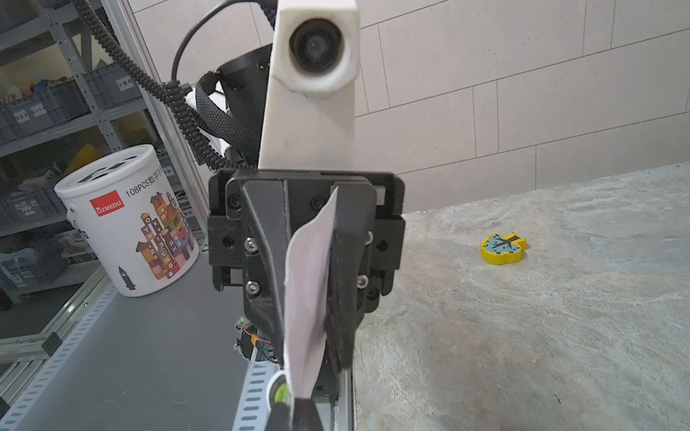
Q1. Which object lies further away from the lens, the spot at pixel column 659, row 1 or the spot at pixel column 191, row 385? Answer in JSON.
A1. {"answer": "spot at pixel column 659, row 1"}

Q2. Which object lies further away from the lens, the spot at pixel column 281, row 182 or the spot at pixel column 393, row 46? Answer in JSON.
A2. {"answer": "spot at pixel column 393, row 46"}

Q3. Which object lies further away from the lens, the spot at pixel column 588, row 24 or the spot at pixel column 451, row 193? Answer in JSON.
A3. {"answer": "spot at pixel column 451, row 193"}

Q4. What's the range from the camera to the spot at pixel column 278, row 28 (centimeters)? Round it. Answer in JSON.
A4. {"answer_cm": 15}

Q5. Determine the distance from the spot at pixel column 278, row 28 to the spot at pixel column 451, row 193. In centimeters, please. Round it. Answer in JSON.
A5. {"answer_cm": 63}

Q6. How far off is the spot at pixel column 191, row 385 from the spot at pixel column 393, row 46 (centimeters)? Round it. Answer in JSON.
A6. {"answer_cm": 57}

